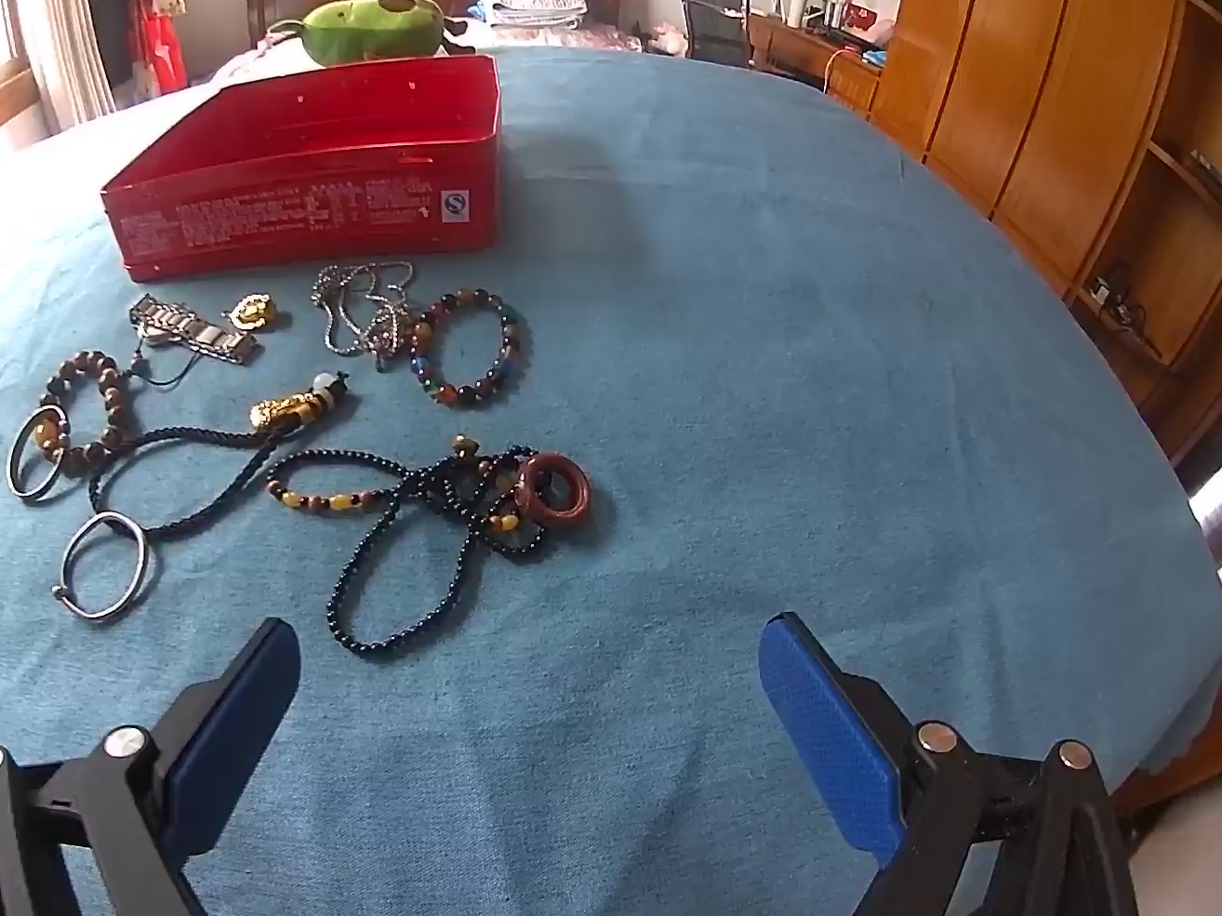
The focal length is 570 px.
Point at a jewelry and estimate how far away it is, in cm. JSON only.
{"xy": [454, 395], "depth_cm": 23.9}
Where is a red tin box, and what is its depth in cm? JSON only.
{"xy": [371, 155], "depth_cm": 25.8}
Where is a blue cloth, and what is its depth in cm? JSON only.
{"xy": [820, 399], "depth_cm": 25.5}
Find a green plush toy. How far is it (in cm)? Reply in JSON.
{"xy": [377, 25], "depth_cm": 53.0}
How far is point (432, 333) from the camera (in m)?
0.267
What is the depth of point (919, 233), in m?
0.396
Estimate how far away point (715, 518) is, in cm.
21.3
